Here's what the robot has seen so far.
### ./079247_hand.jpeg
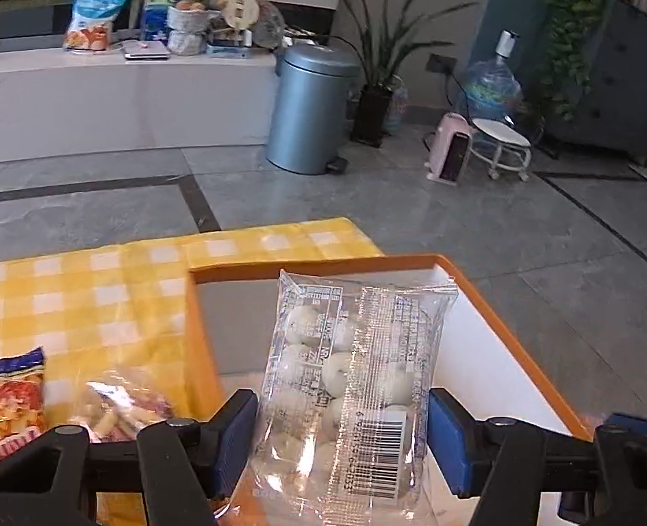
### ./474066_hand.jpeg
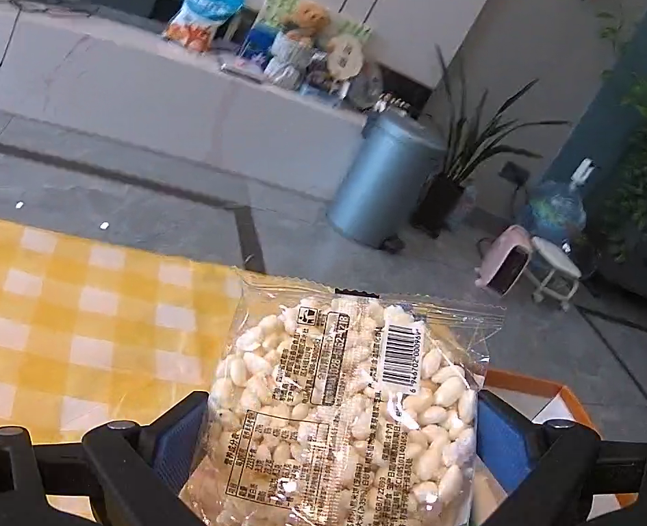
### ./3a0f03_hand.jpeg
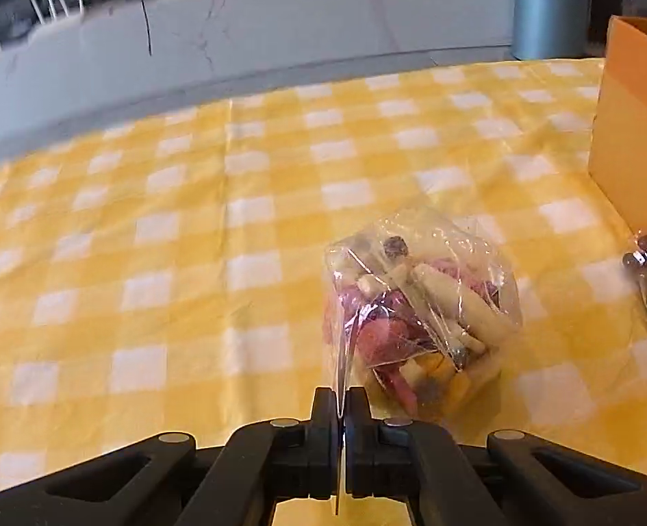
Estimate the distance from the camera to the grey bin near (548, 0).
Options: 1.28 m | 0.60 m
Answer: 1.28 m
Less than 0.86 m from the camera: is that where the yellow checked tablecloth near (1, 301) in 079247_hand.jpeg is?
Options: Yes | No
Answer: Yes
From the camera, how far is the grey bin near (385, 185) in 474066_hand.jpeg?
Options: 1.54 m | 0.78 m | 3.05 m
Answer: 1.54 m
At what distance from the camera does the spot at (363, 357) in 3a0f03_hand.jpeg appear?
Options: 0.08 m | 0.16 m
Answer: 0.16 m
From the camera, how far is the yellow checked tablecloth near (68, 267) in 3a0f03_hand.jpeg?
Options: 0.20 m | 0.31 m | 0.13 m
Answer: 0.31 m
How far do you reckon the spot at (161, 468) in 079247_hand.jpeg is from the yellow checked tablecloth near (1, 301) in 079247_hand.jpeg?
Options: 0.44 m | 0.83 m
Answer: 0.44 m
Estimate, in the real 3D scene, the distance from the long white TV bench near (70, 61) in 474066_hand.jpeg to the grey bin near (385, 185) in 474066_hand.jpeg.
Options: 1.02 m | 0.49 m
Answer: 1.02 m
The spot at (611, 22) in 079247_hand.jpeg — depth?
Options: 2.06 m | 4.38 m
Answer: 2.06 m
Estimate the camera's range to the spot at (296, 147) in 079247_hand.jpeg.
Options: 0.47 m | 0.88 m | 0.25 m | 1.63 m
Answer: 1.63 m
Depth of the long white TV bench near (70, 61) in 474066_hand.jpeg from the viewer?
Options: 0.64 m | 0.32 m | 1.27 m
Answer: 1.27 m
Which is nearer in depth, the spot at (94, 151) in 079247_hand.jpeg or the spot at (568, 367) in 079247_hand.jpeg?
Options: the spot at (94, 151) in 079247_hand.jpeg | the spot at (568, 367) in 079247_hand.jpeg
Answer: the spot at (568, 367) in 079247_hand.jpeg
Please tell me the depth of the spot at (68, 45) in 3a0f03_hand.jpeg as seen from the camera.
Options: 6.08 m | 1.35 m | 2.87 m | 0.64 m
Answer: 1.35 m
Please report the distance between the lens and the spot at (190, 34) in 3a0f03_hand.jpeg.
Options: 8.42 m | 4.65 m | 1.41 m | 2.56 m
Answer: 1.41 m
